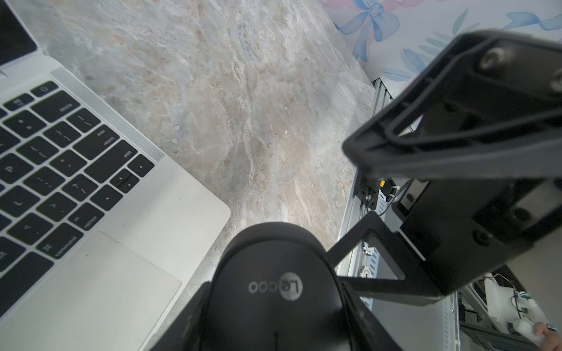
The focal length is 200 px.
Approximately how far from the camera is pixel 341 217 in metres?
0.370

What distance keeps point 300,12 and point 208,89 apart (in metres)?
0.320

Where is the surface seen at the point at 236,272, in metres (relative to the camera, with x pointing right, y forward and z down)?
(-0.015, 0.076, 0.034)

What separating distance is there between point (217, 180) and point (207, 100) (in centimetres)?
10.1

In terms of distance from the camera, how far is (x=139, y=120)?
207mm

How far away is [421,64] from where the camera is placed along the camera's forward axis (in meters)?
0.539

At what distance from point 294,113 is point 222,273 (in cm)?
31.8

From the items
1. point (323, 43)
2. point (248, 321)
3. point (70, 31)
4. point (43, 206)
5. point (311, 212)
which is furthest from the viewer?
point (323, 43)

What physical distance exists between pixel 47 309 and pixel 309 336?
19.7 centimetres

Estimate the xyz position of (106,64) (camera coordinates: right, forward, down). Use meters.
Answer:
(-0.173, 0.200, -0.109)

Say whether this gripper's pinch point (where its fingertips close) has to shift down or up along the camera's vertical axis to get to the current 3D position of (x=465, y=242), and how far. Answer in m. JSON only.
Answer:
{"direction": "up", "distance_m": 0.018}

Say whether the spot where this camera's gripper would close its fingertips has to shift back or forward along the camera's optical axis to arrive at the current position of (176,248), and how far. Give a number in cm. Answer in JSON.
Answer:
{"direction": "forward", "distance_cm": 10.2}

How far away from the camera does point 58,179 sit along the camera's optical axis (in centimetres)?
15.8

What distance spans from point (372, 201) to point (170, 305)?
0.399m

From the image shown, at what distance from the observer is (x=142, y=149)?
0.201m

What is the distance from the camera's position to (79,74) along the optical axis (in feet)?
0.608

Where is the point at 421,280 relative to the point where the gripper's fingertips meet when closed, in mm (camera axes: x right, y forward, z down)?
(87, 23, 8)

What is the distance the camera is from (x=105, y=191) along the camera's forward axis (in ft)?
0.571

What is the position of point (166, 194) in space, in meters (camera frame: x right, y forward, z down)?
(-0.115, 0.205, 0.016)

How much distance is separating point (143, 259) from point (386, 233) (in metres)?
0.206

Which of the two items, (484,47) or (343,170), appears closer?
(484,47)

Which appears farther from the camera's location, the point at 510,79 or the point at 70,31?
the point at 70,31

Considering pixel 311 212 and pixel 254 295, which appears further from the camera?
pixel 311 212

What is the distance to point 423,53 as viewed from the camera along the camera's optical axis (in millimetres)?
520

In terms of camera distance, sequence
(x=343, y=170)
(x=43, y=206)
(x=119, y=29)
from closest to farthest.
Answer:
(x=43, y=206) → (x=119, y=29) → (x=343, y=170)

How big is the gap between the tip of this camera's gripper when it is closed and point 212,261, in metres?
0.150

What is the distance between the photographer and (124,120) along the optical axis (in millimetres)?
196
